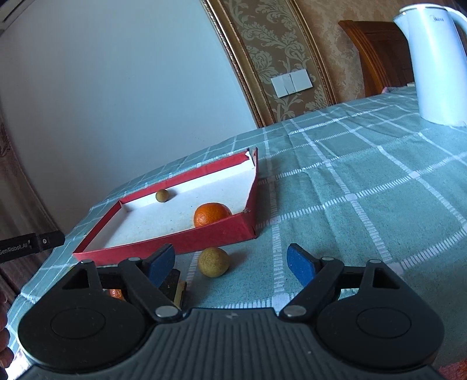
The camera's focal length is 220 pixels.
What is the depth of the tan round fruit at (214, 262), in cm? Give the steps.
Physical size: about 2.8 cm
Edges: (198, 262), (229, 262)
Apparent size = 229 - 198 = 31 px
Depth = focal length * physical size / apparent size = 220 * 2.8 / 31 = 19.9 cm
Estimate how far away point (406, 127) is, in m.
0.286
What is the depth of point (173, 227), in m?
0.310
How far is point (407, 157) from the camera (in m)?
0.219
